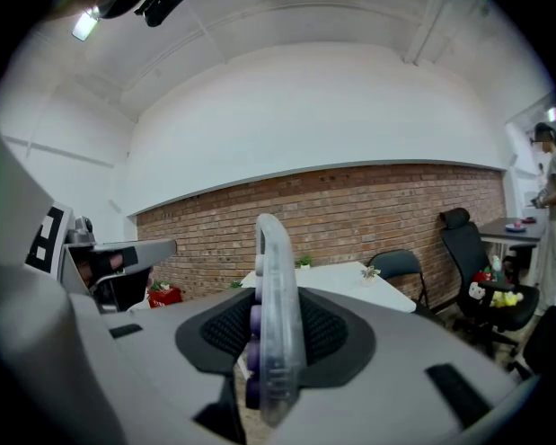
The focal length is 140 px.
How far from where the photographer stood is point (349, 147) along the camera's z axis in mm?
752

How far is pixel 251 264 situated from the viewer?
1009mm

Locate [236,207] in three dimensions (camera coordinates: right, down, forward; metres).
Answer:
(-0.325, -0.120, 1.033)

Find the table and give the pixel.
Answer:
(348, 279)

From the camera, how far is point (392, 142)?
2.270ft

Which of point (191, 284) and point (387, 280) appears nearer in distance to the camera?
point (387, 280)

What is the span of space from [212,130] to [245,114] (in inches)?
11.98

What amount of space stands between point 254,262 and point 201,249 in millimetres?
512

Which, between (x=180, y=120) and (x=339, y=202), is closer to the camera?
(x=339, y=202)

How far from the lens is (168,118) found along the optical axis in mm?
1012

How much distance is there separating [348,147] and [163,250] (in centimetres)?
100.1

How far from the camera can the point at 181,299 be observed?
1.159 metres

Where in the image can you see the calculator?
[274,325]

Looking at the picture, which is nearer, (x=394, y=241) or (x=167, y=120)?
(x=394, y=241)

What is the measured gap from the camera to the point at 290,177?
0.955 m

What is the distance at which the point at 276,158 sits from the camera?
0.837 meters

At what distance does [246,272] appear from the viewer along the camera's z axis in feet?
3.336

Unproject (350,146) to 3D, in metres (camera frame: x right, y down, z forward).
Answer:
(0.471, -0.486, 0.750)

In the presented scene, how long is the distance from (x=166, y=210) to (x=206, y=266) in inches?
29.76
